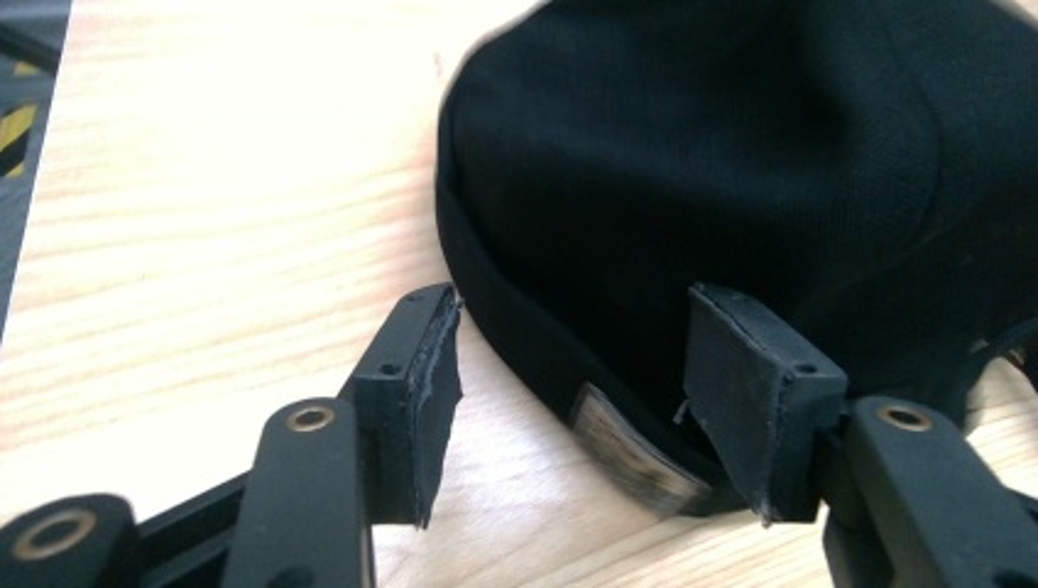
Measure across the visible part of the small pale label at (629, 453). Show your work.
Real size: about 3.9 cm
Endpoints: (576, 407), (688, 506)
Apparent size = sqrt((688 - 576)^2 + (506 - 407)^2) = 149 px
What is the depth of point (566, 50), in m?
0.139
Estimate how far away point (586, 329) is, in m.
0.127
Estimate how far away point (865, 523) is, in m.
0.063
